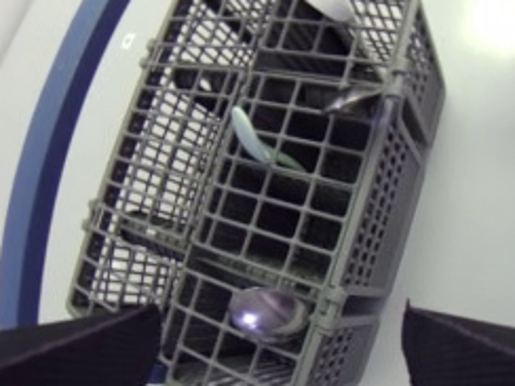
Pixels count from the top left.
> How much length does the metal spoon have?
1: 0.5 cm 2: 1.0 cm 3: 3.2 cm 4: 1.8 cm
3: 3.2 cm
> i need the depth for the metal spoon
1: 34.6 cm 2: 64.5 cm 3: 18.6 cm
3: 18.6 cm
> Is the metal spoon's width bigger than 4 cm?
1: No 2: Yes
1: No
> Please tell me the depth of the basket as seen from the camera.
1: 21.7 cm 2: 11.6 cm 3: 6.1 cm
1: 21.7 cm
